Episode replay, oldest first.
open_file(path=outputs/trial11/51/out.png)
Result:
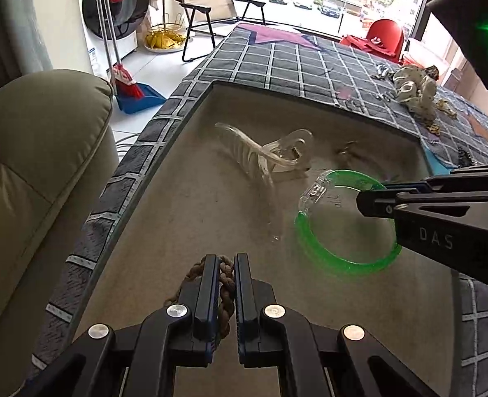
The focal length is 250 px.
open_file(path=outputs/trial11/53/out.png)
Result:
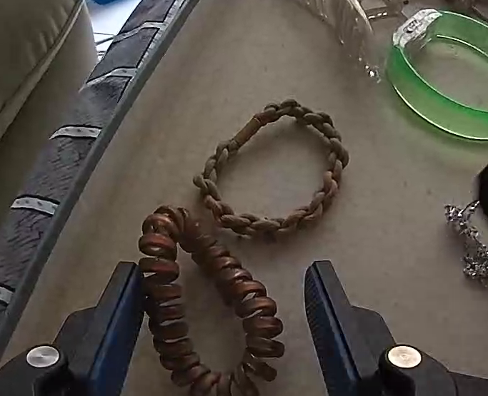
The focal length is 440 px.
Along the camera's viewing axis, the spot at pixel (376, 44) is 20.1cm out.
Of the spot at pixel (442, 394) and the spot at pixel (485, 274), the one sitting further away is the spot at pixel (485, 274).
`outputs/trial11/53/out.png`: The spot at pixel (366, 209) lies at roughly 15.5cm from the camera.
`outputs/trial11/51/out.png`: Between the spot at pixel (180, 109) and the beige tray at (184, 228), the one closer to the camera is the beige tray at (184, 228).
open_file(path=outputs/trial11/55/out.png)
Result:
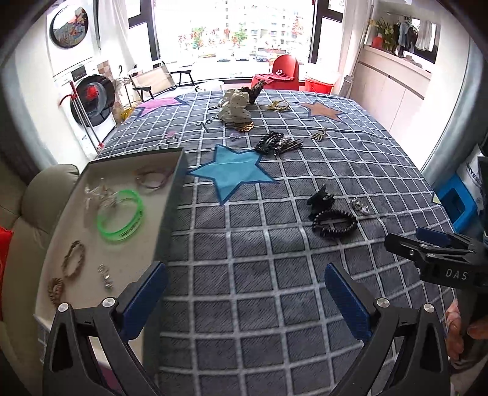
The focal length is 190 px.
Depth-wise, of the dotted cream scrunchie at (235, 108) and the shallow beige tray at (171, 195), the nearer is the shallow beige tray.
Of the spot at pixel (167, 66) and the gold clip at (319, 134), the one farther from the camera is the spot at pixel (167, 66).
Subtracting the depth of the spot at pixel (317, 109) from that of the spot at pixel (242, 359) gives -30.4cm.
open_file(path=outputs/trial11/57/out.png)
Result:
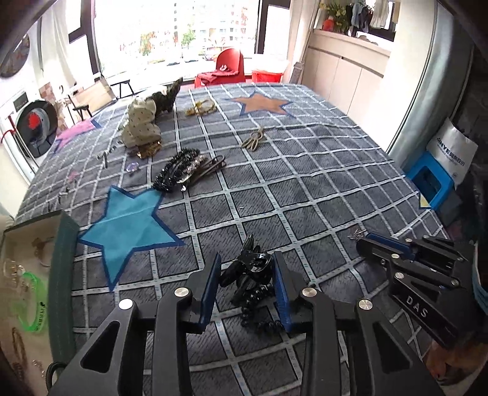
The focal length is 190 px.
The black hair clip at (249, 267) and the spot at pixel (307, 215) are 10.0cm apart.
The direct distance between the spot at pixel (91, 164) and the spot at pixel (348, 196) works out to 38.4cm.
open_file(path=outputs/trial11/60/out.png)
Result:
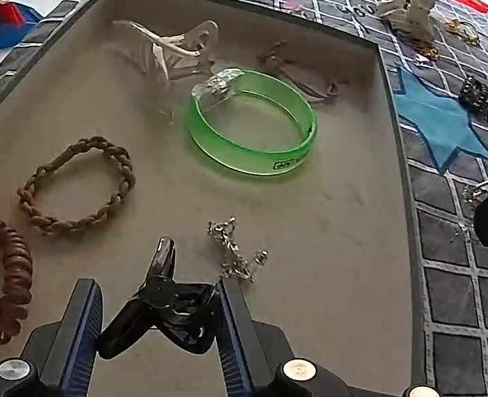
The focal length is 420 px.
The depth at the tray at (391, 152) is 23.4cm.
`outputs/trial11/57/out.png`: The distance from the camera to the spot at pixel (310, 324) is 6.4cm.
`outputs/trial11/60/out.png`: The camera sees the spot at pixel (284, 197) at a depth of 22.1cm.
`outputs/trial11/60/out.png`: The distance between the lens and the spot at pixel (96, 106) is 22.9cm.
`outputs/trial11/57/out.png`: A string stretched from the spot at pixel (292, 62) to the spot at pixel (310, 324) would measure 222.0cm.
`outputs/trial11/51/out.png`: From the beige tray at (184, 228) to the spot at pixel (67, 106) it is 35.3cm.
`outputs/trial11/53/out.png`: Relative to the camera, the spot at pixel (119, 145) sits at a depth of 14.4cm.
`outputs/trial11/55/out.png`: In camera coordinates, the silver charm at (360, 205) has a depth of 23.9cm.
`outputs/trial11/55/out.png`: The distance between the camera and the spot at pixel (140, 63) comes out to 129.0cm.
